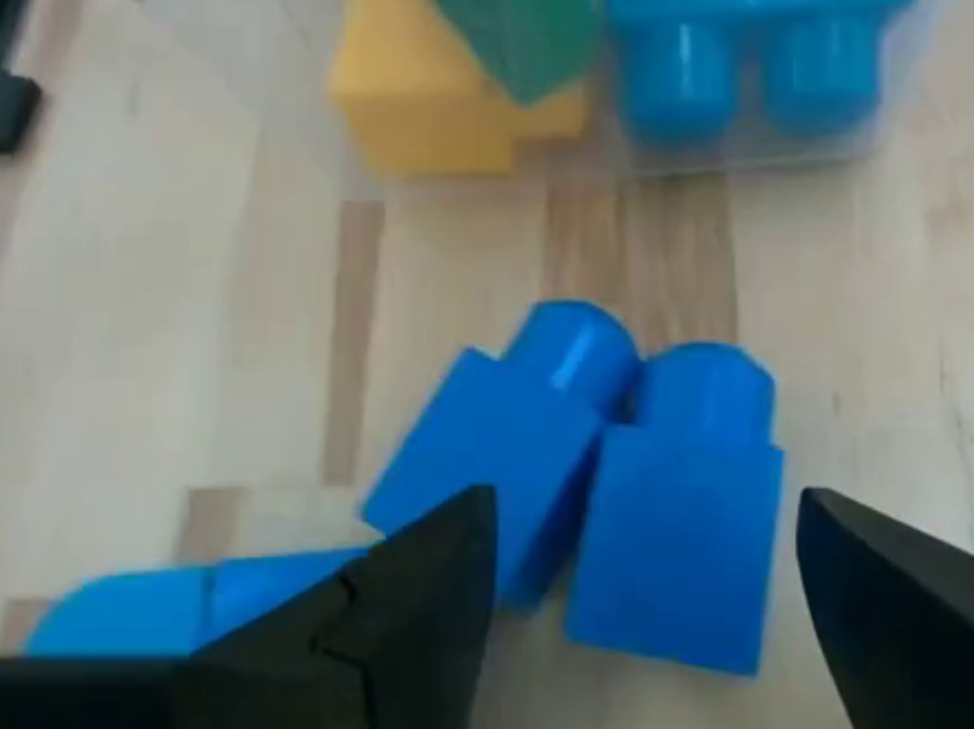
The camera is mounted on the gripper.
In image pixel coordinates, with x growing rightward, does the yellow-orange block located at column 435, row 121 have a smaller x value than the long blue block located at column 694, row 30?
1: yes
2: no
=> 1
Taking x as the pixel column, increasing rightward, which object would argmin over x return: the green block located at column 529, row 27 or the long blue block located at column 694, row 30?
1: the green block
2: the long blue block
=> 1
